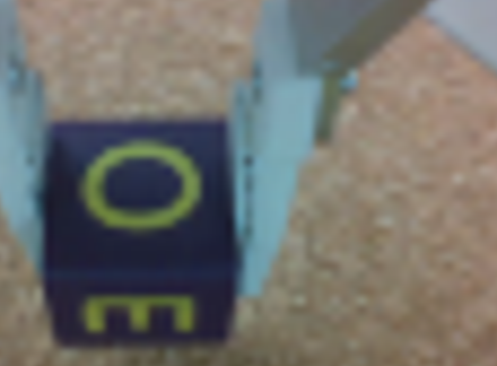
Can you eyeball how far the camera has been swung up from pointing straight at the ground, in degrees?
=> 33
